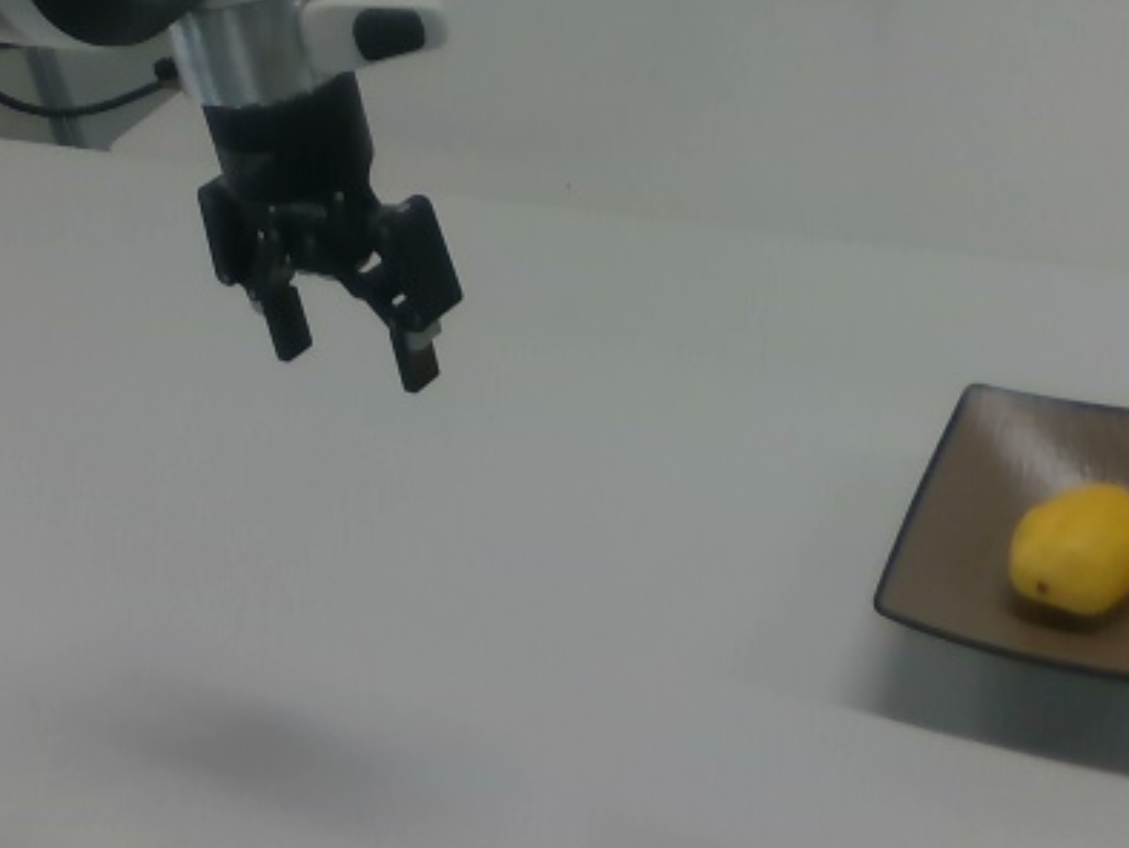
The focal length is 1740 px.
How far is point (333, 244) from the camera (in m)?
0.848
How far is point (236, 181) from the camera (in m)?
0.830
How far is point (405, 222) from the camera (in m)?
0.821
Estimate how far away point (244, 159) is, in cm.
81.8
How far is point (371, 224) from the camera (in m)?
0.837
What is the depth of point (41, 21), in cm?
69.4
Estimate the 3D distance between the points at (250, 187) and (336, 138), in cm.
4.7
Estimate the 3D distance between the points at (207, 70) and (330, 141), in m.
0.067
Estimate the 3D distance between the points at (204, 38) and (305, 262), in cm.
13.9
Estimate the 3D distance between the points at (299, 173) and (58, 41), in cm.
14.5
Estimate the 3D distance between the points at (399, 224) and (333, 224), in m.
0.043
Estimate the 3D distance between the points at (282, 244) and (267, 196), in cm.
5.1
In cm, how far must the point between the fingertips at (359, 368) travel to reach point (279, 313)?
5.3
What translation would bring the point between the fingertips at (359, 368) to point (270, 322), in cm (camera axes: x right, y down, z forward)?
-4.8, -2.4, 0.9
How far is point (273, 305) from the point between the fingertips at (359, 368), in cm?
5.7
